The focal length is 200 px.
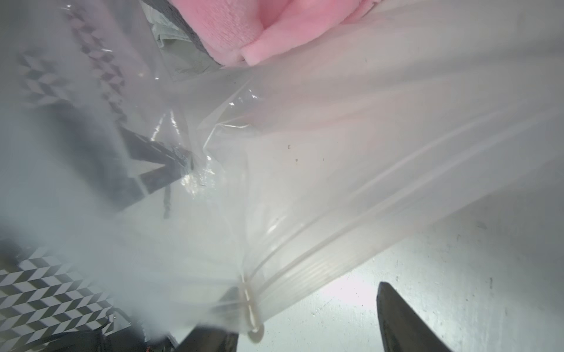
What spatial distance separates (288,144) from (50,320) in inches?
25.74

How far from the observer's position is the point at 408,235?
5.52 inches

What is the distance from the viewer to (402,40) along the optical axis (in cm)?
14.6

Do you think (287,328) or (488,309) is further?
(287,328)

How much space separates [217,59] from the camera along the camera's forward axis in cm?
16.0

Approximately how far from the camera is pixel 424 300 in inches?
5.28

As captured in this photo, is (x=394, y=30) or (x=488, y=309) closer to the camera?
(x=488, y=309)

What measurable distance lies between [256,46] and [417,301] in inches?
8.28

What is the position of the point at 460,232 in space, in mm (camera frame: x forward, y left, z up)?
(125, -112, -33)

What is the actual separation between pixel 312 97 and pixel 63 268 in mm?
673

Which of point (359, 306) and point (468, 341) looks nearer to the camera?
point (468, 341)

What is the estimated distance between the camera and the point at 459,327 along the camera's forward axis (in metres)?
0.123

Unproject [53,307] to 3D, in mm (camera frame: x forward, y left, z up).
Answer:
(444, 520, -273)

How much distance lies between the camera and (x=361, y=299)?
0.520ft

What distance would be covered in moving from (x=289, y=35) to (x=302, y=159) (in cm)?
9.6

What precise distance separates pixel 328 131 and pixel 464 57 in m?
0.096

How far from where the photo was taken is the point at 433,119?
132 mm

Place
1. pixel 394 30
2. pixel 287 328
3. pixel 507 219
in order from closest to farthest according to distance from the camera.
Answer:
pixel 507 219 → pixel 394 30 → pixel 287 328

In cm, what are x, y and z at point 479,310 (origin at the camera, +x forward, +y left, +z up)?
(11.8, -11.8, -7.5)

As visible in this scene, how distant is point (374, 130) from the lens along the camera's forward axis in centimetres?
15.2

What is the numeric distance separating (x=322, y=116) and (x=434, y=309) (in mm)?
155

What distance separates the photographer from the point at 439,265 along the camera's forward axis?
130 mm

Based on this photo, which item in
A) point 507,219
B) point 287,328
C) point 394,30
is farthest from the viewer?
point 287,328
